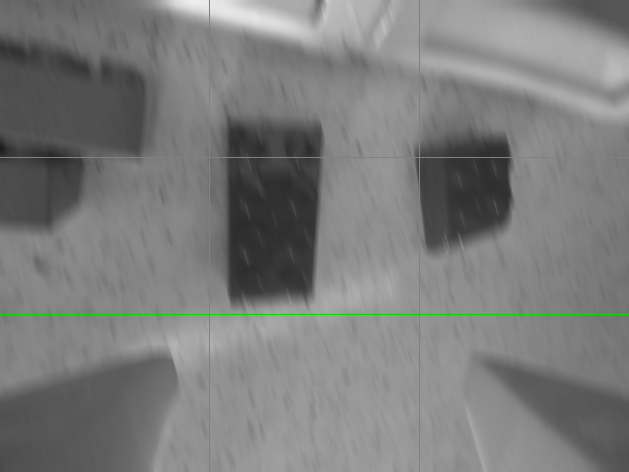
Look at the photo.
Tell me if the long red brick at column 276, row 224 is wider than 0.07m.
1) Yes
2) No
2)
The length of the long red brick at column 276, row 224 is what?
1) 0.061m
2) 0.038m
1)
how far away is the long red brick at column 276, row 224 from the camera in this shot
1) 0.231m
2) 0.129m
2)
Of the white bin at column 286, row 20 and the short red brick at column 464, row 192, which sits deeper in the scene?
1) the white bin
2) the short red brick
2)
